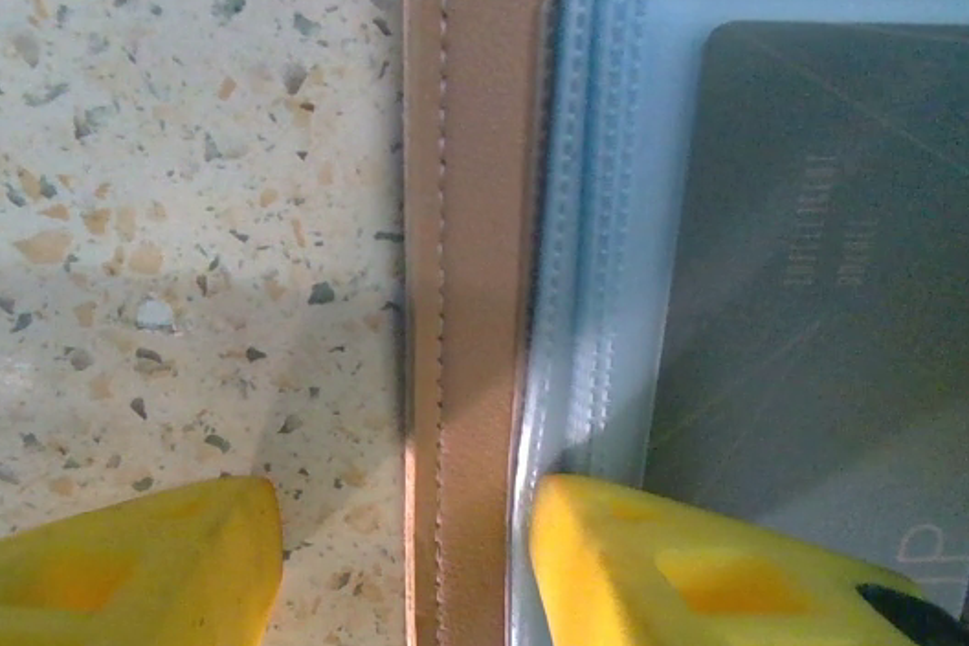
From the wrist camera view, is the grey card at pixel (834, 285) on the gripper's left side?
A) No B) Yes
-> A)
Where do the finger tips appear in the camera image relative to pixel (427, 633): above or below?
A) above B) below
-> A)
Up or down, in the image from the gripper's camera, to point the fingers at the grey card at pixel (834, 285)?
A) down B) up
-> B)
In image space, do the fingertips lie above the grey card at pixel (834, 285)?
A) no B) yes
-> A)
